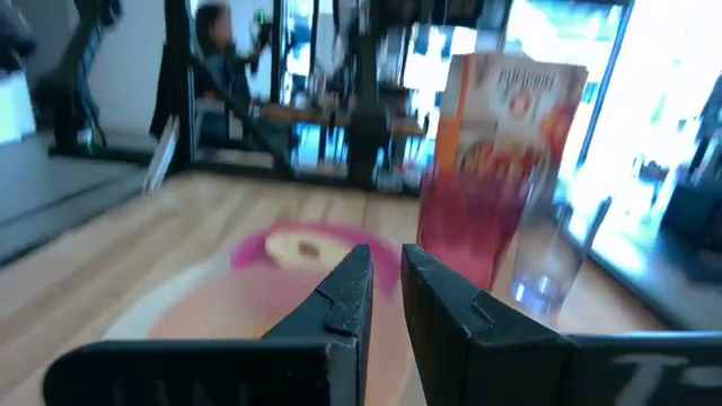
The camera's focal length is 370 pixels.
Operator: What is the distance between the camera and the spot at (696, 140)?
A: 3.32 m B: 2.13 m C: 5.18 m D: 1.37 m
Robot: A
Operator: distance from the spot at (483, 146) to the spot at (696, 140)?
A: 1.86 m B: 3.99 m C: 2.73 m D: 5.85 m
Robot: B
Operator: Answer this for the image: the spot at (710, 100) closer to the camera than the spot at (618, 53)?
A: Yes B: No
Robot: A
